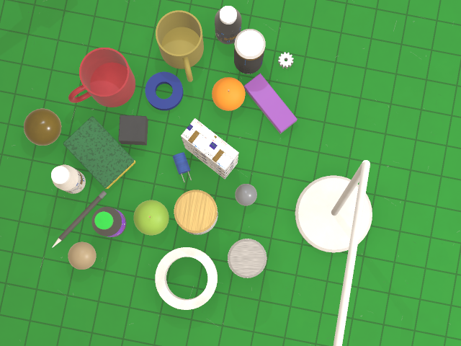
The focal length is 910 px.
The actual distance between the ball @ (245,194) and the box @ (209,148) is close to 0.5 ft.
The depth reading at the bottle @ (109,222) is 5.0 ft.
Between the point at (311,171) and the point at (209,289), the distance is 0.9 ft.
